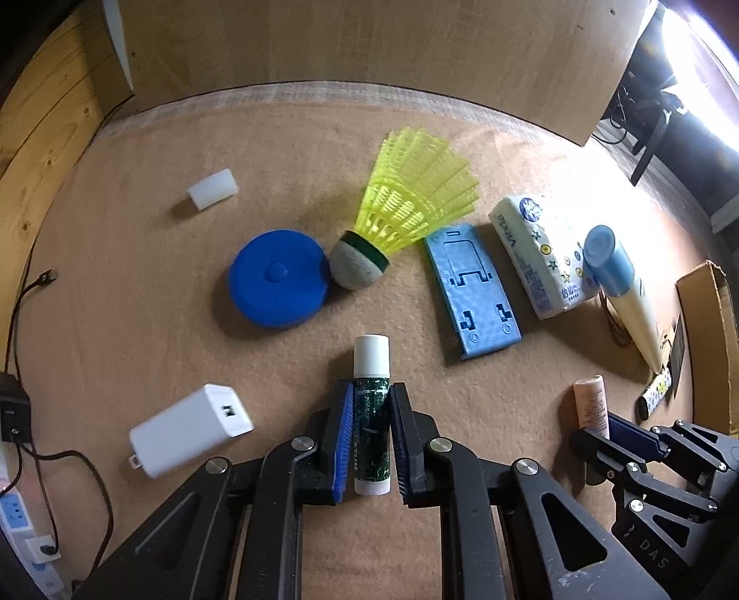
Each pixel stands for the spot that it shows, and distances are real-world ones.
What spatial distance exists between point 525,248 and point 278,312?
0.124 metres

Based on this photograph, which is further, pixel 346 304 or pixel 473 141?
pixel 473 141

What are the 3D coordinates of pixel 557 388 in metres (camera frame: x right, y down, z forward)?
(0.100, 0.040, 0.124)

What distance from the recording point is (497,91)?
18.9 cm

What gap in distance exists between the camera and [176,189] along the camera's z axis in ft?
0.445

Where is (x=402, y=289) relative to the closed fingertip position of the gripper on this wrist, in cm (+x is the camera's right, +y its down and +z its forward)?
(1.5, -4.6, 0.0)

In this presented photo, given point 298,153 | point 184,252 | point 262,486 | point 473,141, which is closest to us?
point 262,486

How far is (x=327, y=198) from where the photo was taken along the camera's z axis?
0.142m

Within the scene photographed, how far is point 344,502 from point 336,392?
1.94 inches

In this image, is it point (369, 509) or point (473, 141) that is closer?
point (369, 509)

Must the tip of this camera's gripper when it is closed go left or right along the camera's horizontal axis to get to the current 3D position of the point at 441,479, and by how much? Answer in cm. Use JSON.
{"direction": "right", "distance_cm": 2.1}

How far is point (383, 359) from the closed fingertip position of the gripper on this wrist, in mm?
24

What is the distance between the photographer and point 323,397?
0.370 ft

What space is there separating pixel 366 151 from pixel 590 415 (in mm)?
205

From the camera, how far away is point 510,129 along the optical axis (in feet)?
0.639

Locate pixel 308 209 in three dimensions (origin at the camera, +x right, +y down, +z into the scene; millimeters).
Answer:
(-32, -54, 139)

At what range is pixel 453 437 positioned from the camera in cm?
11.3

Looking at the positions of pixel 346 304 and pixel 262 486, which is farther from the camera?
pixel 346 304

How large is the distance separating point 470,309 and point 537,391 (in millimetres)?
56

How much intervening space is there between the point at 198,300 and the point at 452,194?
0.423 feet

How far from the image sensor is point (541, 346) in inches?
5.12

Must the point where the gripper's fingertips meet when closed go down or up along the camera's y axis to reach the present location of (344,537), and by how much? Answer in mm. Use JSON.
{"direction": "down", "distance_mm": 62}

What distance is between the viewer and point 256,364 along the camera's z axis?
0.372 ft

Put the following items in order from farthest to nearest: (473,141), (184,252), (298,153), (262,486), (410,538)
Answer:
(473,141), (298,153), (184,252), (410,538), (262,486)

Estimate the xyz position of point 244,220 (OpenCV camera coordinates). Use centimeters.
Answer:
(-6.6, -4.8, 13.3)

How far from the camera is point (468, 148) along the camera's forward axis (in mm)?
170
